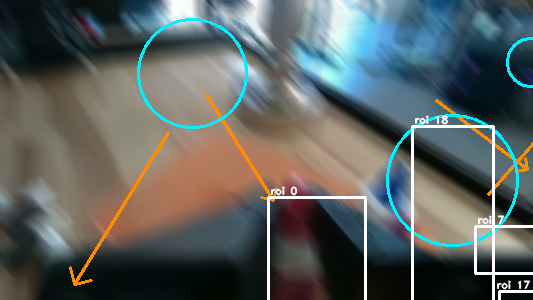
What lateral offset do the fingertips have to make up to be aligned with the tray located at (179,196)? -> Left: 100mm.
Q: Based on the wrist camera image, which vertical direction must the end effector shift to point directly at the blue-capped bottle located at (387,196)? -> Down.
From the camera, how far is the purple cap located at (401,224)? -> 140mm.
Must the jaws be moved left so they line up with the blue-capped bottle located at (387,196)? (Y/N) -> N.
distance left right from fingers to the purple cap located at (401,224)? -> Right: 57mm.
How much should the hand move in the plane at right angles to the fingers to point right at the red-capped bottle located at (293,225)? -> Left: 3mm / down: 4mm.
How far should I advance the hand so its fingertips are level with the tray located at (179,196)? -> 132mm.
